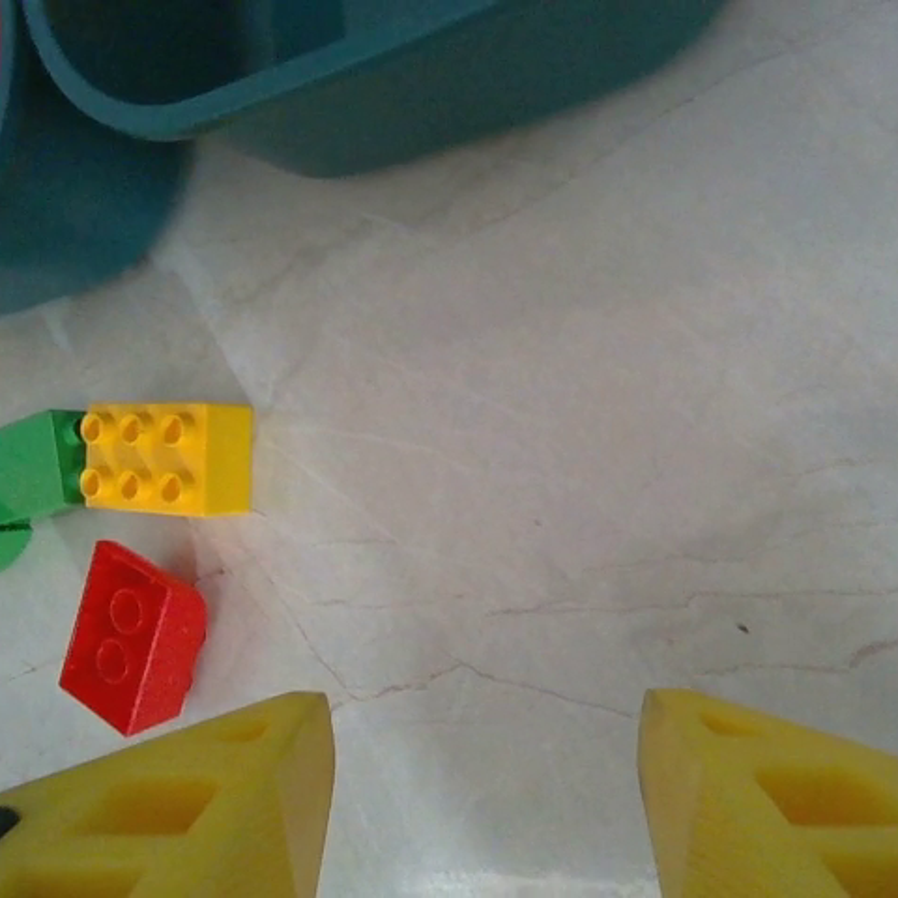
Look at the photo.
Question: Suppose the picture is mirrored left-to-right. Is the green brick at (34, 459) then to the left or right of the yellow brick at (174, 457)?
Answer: Right

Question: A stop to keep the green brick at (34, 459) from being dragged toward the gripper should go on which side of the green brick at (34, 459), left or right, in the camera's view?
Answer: Right

